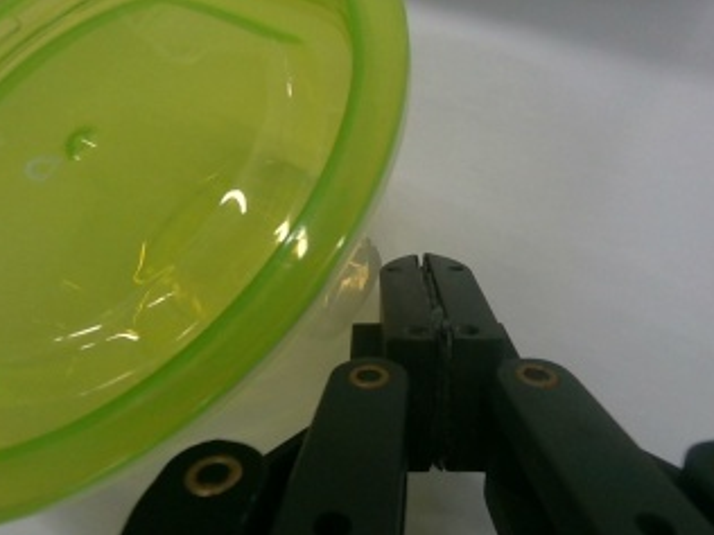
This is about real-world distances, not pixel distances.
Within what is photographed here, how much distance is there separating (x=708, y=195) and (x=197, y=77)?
155 millimetres

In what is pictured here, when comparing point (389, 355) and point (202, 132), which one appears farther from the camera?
point (202, 132)

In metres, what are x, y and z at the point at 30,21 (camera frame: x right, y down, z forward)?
(-0.128, -0.097, 0.197)

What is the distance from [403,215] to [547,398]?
0.236 feet

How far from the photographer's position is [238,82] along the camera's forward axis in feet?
0.532

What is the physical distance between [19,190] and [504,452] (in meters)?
0.175

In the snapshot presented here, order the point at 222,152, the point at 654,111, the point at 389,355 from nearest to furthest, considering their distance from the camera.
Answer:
the point at 389,355 < the point at 654,111 < the point at 222,152

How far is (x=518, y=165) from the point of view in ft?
0.423

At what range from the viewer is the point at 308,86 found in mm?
152

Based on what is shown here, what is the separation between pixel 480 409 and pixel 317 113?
0.336 feet

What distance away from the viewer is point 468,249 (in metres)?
0.124

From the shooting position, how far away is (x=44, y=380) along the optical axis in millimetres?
129

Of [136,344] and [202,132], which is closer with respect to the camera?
[136,344]

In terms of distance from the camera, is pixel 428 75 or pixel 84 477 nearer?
pixel 84 477

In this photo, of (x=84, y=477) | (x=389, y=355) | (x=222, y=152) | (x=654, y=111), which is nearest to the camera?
(x=389, y=355)

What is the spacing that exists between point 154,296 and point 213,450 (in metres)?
0.084

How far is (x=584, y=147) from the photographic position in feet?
0.415

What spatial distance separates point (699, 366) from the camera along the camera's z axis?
0.102 metres

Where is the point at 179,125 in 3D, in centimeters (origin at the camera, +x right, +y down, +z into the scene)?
(-5.7, -4.6, 16.0)

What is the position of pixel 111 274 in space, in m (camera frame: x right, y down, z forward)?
(-0.069, 0.002, 0.141)

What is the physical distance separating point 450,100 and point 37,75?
156mm

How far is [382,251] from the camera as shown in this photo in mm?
115

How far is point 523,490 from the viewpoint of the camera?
63 millimetres
